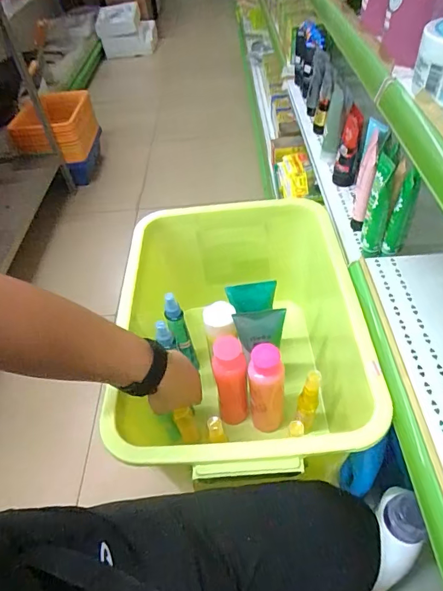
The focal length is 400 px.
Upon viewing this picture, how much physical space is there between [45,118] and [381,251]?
5.420ft

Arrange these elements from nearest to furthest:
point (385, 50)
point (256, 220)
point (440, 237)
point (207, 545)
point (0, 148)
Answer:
point (207, 545) → point (385, 50) → point (440, 237) → point (256, 220) → point (0, 148)

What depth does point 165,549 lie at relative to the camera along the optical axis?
0.40 meters

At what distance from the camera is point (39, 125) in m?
1.77

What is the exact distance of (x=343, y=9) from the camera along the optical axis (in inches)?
26.69

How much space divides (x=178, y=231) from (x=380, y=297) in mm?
432

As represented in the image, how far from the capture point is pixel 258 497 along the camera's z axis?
453 millimetres

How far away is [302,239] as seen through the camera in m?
0.85

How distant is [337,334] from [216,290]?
11.44 inches

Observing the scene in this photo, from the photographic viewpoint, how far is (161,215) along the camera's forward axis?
2.707ft

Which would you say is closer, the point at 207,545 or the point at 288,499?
the point at 207,545

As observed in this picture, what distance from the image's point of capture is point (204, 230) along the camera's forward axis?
84.7 centimetres

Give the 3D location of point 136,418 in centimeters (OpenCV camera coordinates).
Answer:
(-16.6, 24.0, 78.8)

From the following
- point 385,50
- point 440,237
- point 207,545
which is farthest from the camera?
point 440,237

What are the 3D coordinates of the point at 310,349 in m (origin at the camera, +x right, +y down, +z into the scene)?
(0.196, 0.119, 0.893)

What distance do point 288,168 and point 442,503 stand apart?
1.29 meters

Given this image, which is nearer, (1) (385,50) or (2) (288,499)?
(2) (288,499)

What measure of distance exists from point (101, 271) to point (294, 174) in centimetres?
115.2

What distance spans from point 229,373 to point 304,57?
1020 mm

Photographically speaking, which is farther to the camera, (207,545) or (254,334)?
(254,334)

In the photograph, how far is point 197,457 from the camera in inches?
19.10

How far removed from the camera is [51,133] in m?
1.78

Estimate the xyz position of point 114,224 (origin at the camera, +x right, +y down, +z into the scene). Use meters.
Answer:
(-0.500, -0.331, 1.892)
